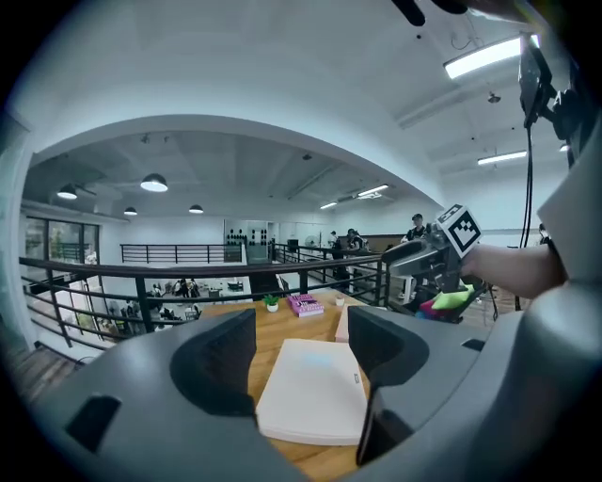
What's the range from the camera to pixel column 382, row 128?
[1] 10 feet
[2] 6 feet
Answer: [2] 6 feet
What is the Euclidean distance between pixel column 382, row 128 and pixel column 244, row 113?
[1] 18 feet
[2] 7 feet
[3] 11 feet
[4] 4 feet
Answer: [2] 7 feet
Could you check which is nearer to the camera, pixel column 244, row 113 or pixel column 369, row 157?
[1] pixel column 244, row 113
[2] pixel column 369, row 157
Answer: [1] pixel column 244, row 113
